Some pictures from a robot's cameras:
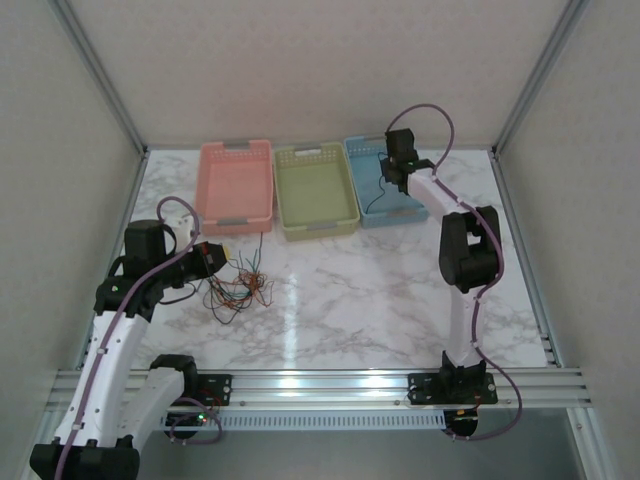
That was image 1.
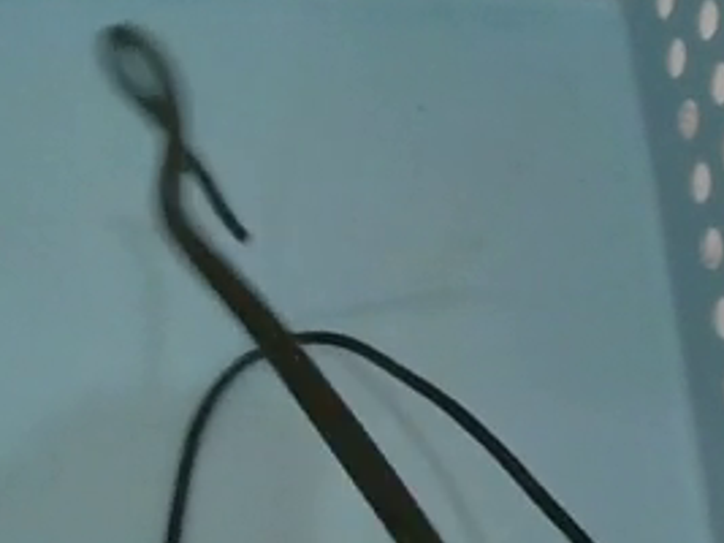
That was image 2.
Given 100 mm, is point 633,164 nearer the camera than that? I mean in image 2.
No
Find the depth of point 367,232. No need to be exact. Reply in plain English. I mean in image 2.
The distance from the camera to point 367,232 is 225 mm.
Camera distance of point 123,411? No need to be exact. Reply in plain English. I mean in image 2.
Point 123,411 lies at roughly 209 mm from the camera.
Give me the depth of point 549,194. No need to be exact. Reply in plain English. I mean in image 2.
In camera coordinates, point 549,194 has a depth of 232 mm.
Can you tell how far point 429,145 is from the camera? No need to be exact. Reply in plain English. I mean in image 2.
Seen from the camera, point 429,145 lies at a depth of 232 mm.
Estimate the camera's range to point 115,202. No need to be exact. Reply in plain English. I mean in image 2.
From where the picture was taken, point 115,202 is about 222 mm away.
